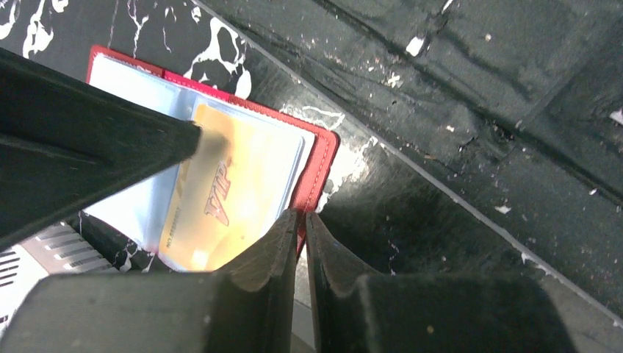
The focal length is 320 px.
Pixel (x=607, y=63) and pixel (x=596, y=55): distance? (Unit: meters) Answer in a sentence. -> From pixel (x=607, y=63) to pixel (x=596, y=55) it is 0.004 metres.
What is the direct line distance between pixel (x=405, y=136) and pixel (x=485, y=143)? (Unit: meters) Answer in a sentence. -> As the crow flies, pixel (x=405, y=136) to pixel (x=485, y=143) is 0.033 metres.
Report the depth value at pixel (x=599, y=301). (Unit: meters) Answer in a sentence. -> The scene depth at pixel (x=599, y=301) is 0.129 metres.
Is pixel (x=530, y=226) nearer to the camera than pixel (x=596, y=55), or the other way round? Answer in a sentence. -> Comparing how far pixel (x=596, y=55) and pixel (x=530, y=226) are from the camera, the nearer is pixel (x=596, y=55).
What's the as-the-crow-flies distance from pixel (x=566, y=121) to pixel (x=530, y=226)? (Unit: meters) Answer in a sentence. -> The segment joining pixel (x=566, y=121) and pixel (x=530, y=226) has a length of 0.046 metres.
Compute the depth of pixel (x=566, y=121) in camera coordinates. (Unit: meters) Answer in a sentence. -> From the lens, pixel (x=566, y=121) is about 0.115 metres away.
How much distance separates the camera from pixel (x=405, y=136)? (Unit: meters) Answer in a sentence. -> Looking through the camera, pixel (x=405, y=136) is about 0.143 metres away.
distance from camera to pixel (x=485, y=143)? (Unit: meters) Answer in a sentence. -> The range from the camera to pixel (x=485, y=143) is 0.133 metres.
